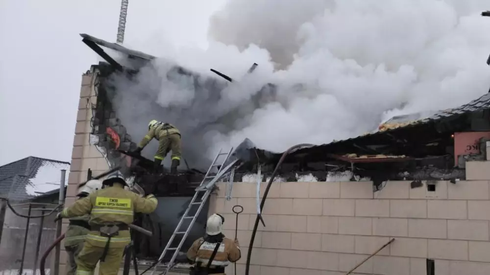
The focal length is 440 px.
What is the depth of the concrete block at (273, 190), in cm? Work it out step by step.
Edge pixels: (274, 181), (274, 197)
Real span ≈ 22.6 cm
Span in the image = 197 - 181 = 16 px
Distance = focal length * real span / span in the image = 440 * 22.6 / 16 = 621.5 cm
